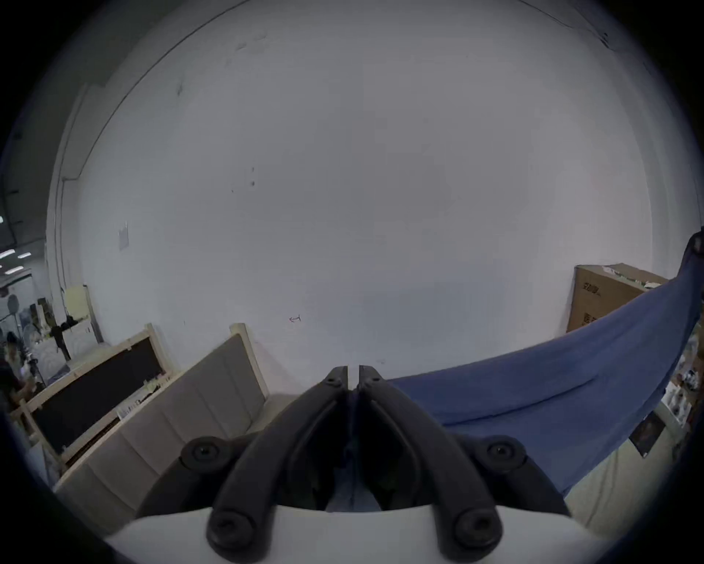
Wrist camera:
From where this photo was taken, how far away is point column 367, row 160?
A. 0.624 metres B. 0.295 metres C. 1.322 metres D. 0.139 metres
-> A. 0.624 metres
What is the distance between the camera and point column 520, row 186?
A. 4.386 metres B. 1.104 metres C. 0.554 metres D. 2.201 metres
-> C. 0.554 metres
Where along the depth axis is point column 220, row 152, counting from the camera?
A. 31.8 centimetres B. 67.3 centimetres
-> B. 67.3 centimetres
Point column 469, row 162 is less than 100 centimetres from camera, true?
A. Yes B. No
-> A. Yes
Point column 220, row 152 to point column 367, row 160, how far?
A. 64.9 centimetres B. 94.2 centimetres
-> A. 64.9 centimetres
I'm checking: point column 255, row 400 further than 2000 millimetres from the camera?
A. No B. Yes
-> A. No
